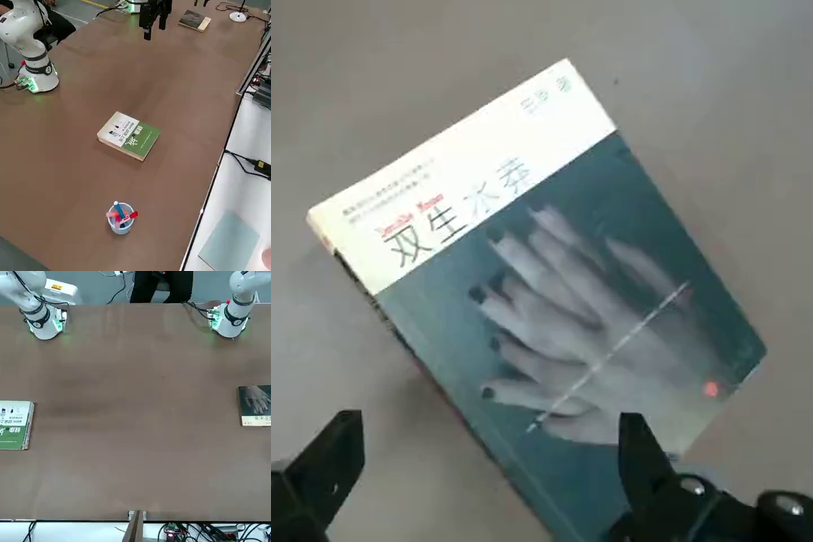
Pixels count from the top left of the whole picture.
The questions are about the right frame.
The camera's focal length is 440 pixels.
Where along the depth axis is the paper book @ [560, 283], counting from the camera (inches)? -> about 9.2 in
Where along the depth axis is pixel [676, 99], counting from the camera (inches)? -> about 11.0 in
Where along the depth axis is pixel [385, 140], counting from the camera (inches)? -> about 9.5 in
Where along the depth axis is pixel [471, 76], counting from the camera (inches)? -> about 10.0 in
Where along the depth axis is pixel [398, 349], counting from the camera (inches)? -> about 9.3 in
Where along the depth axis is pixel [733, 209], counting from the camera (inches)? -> about 11.2 in
